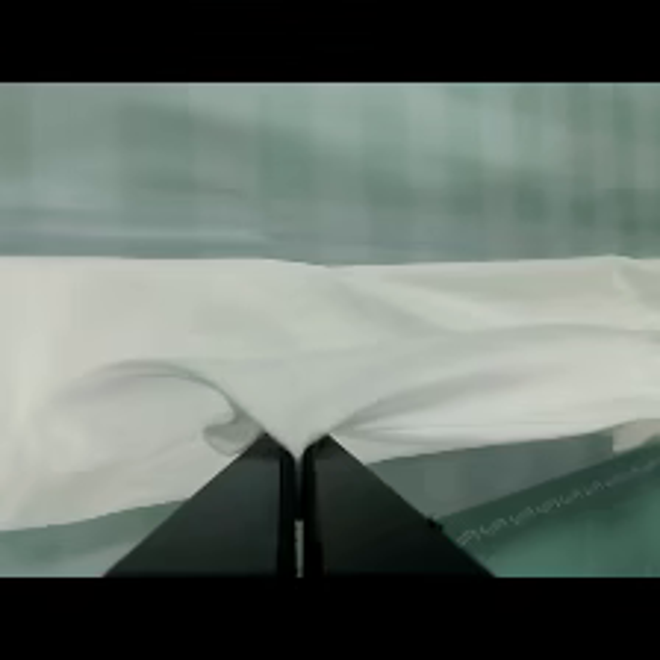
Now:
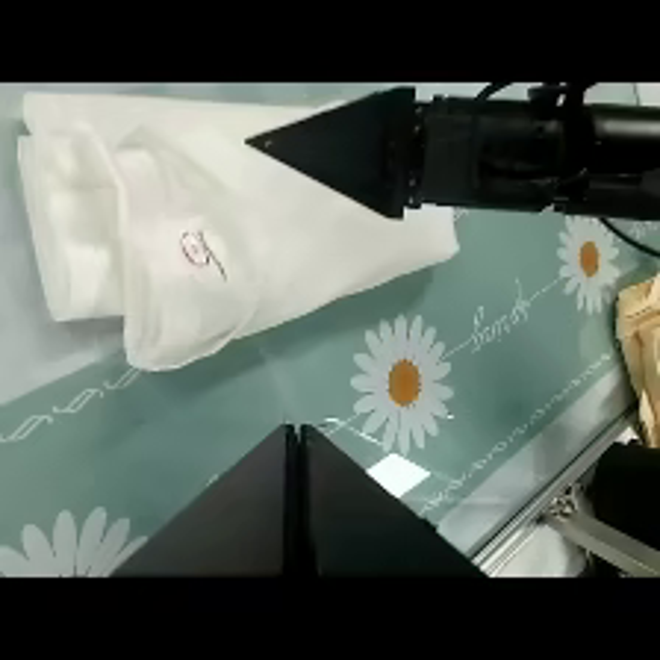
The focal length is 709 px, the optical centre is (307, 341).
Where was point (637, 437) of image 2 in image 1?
out of view
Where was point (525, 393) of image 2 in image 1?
out of view
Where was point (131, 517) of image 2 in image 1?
out of view
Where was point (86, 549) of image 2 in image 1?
out of view
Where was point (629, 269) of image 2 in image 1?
out of view
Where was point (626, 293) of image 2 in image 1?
out of view
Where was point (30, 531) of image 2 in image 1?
out of view
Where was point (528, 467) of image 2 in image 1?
out of view
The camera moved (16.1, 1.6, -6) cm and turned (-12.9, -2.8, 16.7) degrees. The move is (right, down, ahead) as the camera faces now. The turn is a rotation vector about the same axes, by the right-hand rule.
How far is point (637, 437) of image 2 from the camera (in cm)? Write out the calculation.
In image 1: out of view, so can't triangulate
Estimated depth ≈ 81.4 cm
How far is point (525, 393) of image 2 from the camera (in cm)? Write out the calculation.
In image 1: out of view, so can't triangulate
Estimated depth ≈ 70.7 cm
